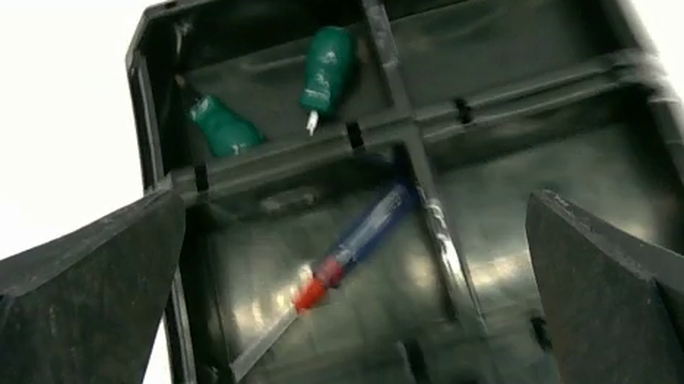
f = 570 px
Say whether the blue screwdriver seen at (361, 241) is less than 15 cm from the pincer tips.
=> No
